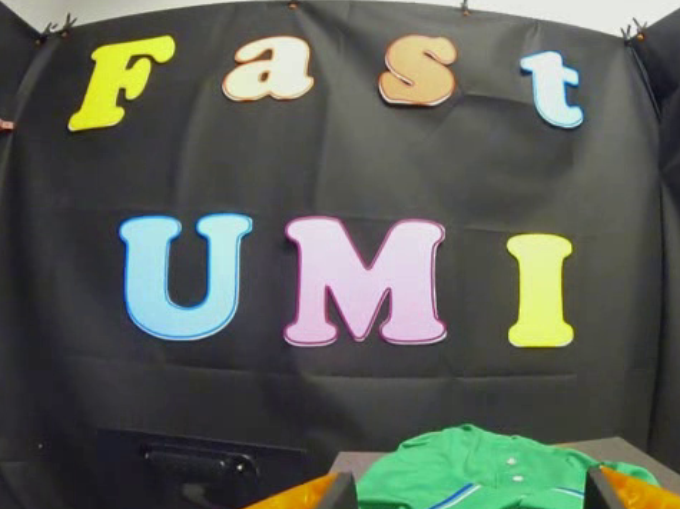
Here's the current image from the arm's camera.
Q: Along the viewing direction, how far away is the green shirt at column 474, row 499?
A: 36.3 cm.
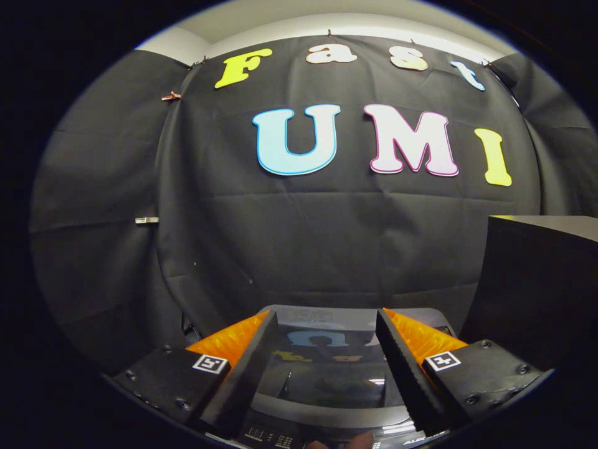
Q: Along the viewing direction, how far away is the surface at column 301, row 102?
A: 64.9 cm.
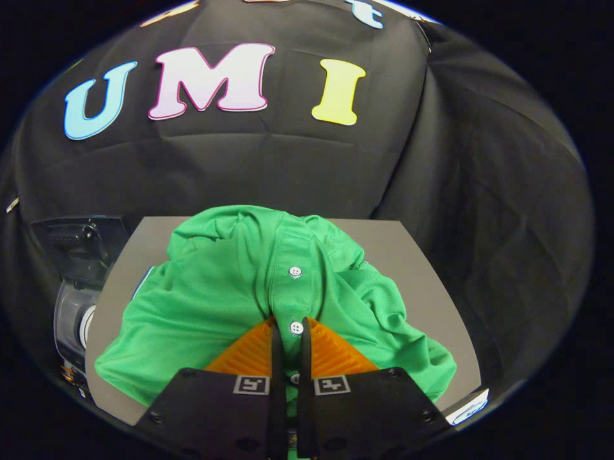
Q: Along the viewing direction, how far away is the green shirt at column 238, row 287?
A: 14.0 cm.
